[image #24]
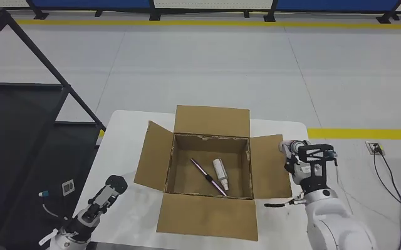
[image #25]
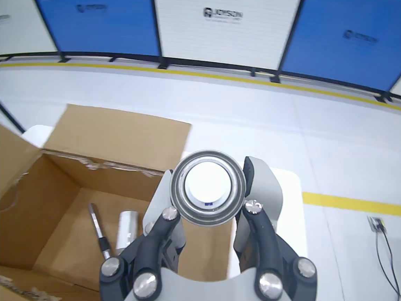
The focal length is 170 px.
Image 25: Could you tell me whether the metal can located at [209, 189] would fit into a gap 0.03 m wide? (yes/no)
No
